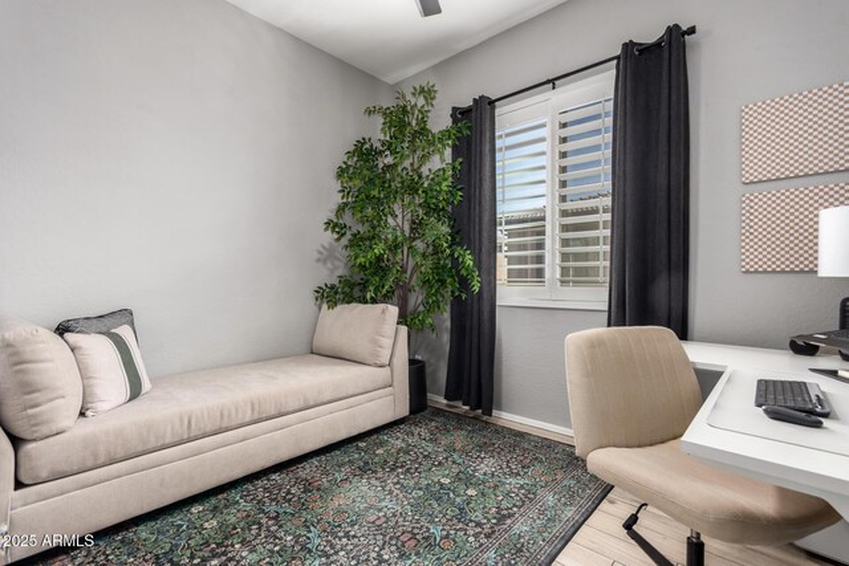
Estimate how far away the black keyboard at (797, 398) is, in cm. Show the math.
Edges: (754, 392), (829, 404)
Physical size ≈ 19.6 cm
Size in pixels = √((829 - 754)² + (404 - 392)²) = 76 px
Focal length ≈ 400 px
Depth = focal length · physical size / size in pixels = 400 · 19.6 / 76 = 103.2 cm
